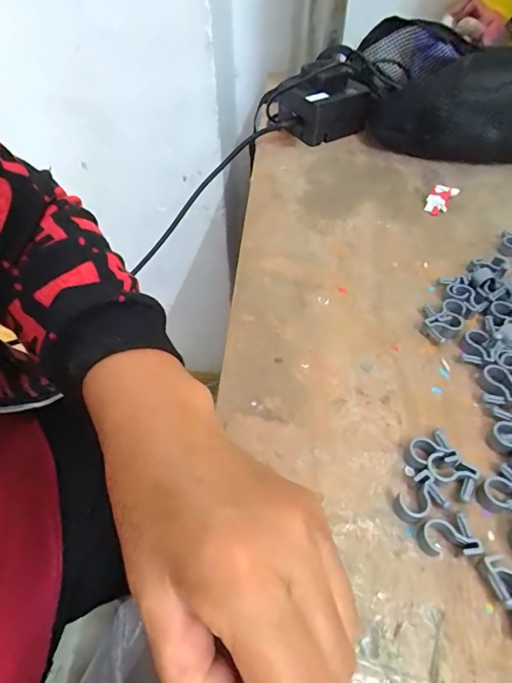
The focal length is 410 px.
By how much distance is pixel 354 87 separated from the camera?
0.459 metres

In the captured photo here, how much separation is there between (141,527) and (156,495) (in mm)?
11

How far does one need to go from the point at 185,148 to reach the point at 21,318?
42.0cm

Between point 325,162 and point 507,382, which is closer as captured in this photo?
point 507,382

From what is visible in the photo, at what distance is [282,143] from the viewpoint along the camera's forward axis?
0.460m

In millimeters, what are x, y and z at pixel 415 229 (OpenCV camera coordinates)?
(139, -97, 357)

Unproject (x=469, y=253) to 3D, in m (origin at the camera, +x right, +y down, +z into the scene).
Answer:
(0.174, -0.072, 0.335)

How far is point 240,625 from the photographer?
0.384ft

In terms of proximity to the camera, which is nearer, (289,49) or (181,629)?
(181,629)

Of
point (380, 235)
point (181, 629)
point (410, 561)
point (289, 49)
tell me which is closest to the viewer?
point (181, 629)

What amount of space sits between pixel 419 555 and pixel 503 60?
50.0cm

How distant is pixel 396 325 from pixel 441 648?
0.182 meters

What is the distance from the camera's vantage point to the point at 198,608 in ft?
0.399

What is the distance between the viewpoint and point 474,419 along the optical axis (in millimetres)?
238

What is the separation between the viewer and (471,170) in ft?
1.412

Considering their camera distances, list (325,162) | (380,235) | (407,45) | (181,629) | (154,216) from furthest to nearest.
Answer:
(154,216) > (407,45) > (325,162) > (380,235) > (181,629)

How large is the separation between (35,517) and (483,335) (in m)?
0.321

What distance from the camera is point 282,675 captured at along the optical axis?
0.111 m

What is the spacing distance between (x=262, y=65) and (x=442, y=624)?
2.143ft

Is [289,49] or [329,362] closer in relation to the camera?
[329,362]

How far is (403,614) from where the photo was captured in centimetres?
17.8

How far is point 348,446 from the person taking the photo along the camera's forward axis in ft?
0.748

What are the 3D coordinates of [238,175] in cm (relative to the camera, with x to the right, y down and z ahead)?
(-2.9, -27.5, 68.0)
